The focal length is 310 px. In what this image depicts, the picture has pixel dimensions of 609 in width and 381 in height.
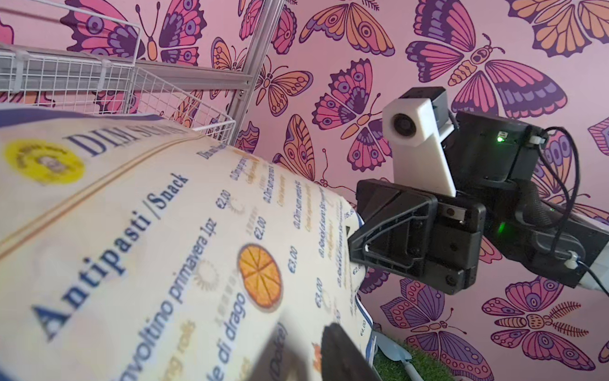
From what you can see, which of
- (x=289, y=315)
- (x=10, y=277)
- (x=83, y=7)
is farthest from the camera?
(x=83, y=7)

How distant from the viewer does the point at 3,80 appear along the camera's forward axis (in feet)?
0.682

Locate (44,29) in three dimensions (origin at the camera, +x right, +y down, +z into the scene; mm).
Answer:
(-253, -146, 256)

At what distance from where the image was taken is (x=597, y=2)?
594mm

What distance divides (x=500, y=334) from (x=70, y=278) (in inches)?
34.59

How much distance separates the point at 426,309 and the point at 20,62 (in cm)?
83.4

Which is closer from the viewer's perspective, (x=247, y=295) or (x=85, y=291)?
(x=85, y=291)

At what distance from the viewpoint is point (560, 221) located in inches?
13.14

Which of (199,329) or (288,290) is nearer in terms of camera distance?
(199,329)

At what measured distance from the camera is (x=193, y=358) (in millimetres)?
75

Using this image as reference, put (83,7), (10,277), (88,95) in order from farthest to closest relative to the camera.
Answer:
(88,95) → (83,7) → (10,277)

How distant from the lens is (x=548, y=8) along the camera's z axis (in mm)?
607

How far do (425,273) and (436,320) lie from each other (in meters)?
0.583

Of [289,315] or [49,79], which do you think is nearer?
[289,315]

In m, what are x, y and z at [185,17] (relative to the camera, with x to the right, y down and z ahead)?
(-0.185, -0.251, 0.442)

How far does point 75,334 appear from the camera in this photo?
0.058 meters

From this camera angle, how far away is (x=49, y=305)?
56mm

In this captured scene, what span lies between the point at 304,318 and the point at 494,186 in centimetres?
27.7

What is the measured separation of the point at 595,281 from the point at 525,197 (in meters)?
0.100

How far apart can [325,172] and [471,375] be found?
53.1 centimetres

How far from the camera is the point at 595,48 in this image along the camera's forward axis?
61.1cm

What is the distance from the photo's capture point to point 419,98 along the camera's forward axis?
0.255 m

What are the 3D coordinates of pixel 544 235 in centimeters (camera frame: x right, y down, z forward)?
(21.4, 3.6, 33.1)
